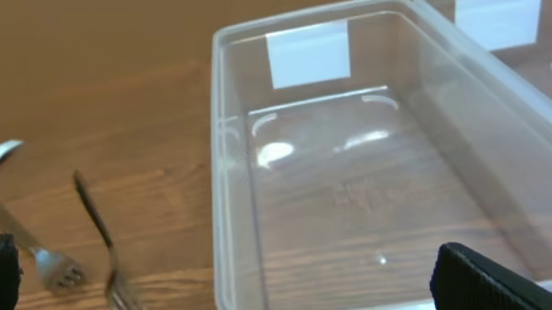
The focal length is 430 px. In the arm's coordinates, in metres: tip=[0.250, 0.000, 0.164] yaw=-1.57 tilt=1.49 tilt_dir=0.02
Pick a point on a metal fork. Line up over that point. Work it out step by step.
Metal fork: at (124, 304)
Where the gripper would land: below the picture
Gap right in the picture ≈ -0.106 m
Gap up in the picture ≈ 0.118 m
Picture right, in the arm's axes = (cos(yaw), sin(yaw)) = (cos(-1.57), sin(-1.57)) = (0.001, -1.000)
Picture up, in the arm's axes = (-sin(yaw), cos(yaw)) = (1.000, 0.001)
Move = gap right · picture right + gap up · picture up = -0.106 · (0.001, -1.000) + 0.118 · (1.000, 0.001) = (0.118, 0.106) m
New position = tip + move = (0.250, 0.000) + (0.118, 0.106) = (0.368, 0.106) m
Length of the move = √(0.118² + 0.106²) = 0.159 m
Lined up before the move (within 0.02 m)? 0.159 ≥ 0.02, so no
